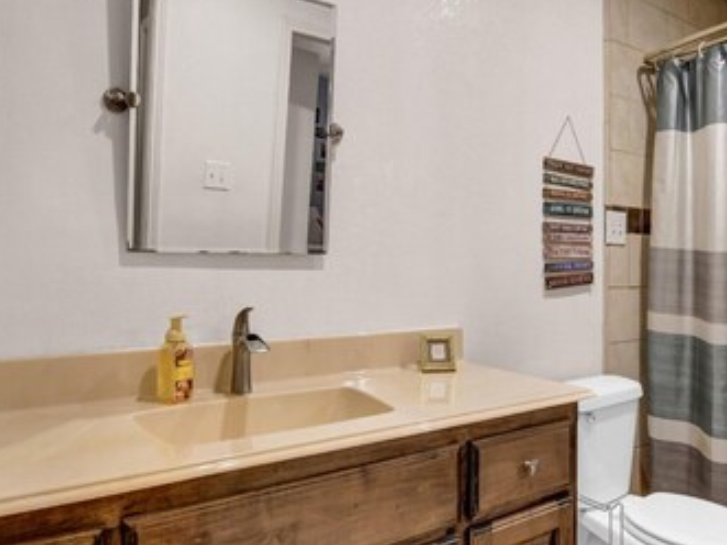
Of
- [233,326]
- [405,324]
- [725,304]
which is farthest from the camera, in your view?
[725,304]

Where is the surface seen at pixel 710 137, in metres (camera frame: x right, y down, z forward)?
(1.26, -0.49, 1.99)

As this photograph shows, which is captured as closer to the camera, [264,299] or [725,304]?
[264,299]

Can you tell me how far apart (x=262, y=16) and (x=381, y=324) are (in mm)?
799

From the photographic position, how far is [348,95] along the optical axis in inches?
60.1

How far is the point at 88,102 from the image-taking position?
127 centimetres

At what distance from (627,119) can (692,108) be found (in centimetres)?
24

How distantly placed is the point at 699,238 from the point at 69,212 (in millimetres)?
1964

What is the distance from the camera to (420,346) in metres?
1.59

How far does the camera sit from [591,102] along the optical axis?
6.63 feet

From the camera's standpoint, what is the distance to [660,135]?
215 cm

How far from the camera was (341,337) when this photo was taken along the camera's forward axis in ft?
4.99

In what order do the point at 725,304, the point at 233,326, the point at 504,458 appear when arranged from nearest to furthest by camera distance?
the point at 504,458, the point at 233,326, the point at 725,304

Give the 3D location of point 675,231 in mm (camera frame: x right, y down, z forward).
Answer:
(1178, -153, 2102)

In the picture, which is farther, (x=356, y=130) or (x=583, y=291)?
(x=583, y=291)

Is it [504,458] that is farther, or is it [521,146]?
[521,146]

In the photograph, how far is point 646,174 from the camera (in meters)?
2.23

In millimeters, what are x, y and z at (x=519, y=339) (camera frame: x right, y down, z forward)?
(501, 208, 1842)

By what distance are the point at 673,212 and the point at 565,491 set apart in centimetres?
132

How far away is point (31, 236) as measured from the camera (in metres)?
1.23

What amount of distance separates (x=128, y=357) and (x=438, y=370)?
0.71 meters

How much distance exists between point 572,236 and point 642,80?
777 millimetres

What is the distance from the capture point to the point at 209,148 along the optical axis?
4.49ft
